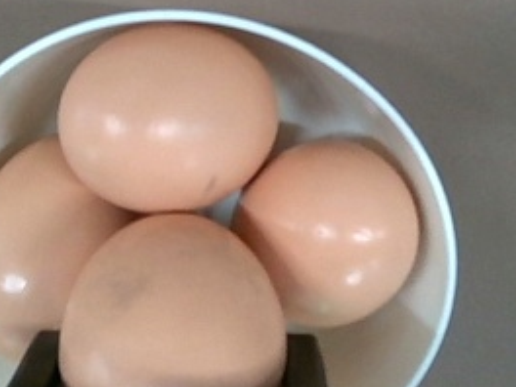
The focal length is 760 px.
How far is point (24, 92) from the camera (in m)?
0.171
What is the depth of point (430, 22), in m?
0.190
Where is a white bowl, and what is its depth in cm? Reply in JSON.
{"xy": [378, 356], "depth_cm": 17.8}
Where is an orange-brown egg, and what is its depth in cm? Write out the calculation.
Pixel: (174, 327)
Opposite edges: (61, 348), (284, 348)
Apparent span = 284 - 61 = 223 px
Physical span ~ 4.2 cm
Depth = focal length * physical span / apparent span = 760 * 4.2 / 223 = 14.3 cm
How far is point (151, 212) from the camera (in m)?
0.159
